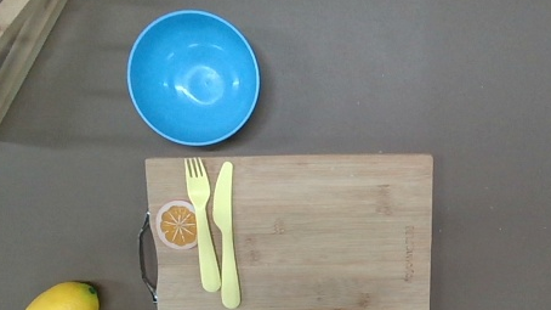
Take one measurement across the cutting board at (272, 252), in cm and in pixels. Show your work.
Actual span ~ 32.2 cm
Edge pixels: (157, 255), (430, 250)
Apparent span = sqrt((430 - 157)**2 + (255 - 250)**2) = 273 px
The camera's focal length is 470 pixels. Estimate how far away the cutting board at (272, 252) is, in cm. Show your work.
Depth = focal length * actual span / apparent span = 470 * 32.2 / 273 = 55.4 cm
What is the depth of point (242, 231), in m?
0.549
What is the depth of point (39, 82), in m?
0.528
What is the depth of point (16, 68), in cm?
50.9
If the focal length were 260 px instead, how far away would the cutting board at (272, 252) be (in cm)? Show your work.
Depth = focal length * actual span / apparent span = 260 * 32.2 / 273 = 30.7 cm
